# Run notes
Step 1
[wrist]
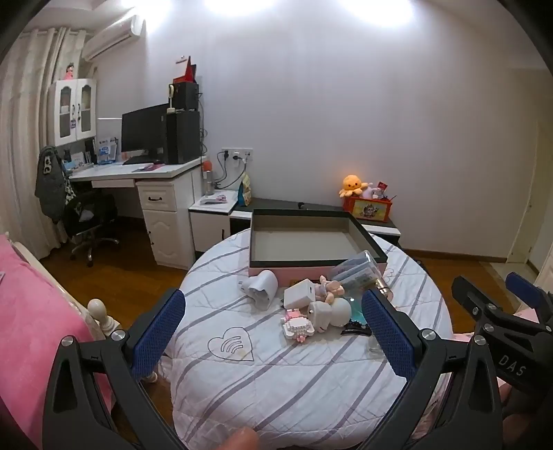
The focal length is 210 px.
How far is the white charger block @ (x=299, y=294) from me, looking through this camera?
0.33 m
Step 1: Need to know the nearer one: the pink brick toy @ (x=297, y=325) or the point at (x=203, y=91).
The pink brick toy @ (x=297, y=325)
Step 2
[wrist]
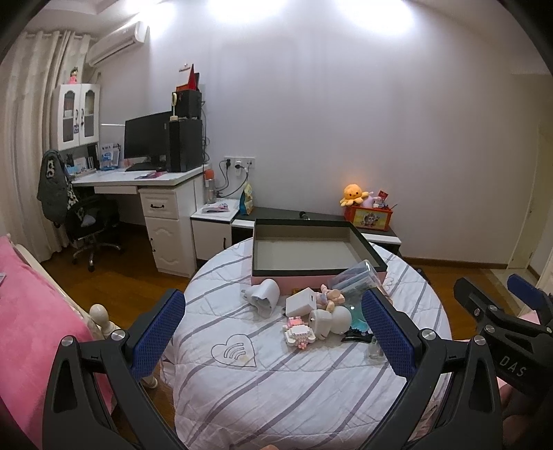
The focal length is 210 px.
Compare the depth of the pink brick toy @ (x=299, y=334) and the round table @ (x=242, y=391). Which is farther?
The pink brick toy
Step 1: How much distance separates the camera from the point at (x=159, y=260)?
1.46 m
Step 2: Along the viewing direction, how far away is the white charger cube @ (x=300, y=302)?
0.34 m
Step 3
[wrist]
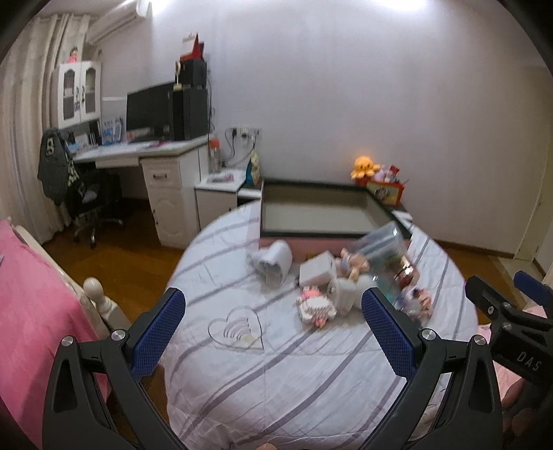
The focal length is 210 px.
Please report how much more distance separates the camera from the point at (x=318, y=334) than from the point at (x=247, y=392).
0.06 m
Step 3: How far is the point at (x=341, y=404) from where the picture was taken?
0.15 m
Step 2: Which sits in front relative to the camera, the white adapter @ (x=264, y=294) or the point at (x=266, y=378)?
The point at (x=266, y=378)
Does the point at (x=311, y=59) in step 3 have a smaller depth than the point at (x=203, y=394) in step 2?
No
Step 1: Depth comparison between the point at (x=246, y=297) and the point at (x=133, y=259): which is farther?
The point at (x=133, y=259)
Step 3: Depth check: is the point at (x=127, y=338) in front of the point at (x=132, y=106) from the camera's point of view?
Yes
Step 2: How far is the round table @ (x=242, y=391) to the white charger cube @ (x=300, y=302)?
0.17 m
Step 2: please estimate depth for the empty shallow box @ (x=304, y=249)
0.55 m
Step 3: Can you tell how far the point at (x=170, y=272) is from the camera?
1.25 m
